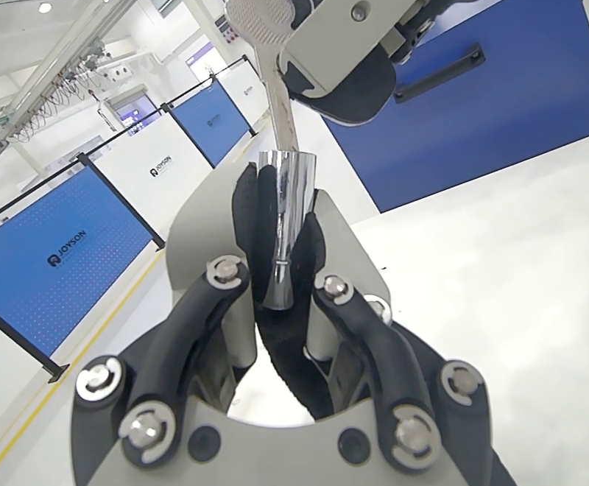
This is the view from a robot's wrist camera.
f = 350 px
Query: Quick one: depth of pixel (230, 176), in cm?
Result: 11.4
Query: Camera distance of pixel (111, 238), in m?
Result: 3.206
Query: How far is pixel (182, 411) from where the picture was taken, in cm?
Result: 6.6
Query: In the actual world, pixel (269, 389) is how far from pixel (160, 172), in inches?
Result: 152.5
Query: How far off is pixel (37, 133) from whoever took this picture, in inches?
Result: 226.6
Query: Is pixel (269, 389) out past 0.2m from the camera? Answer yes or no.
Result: yes
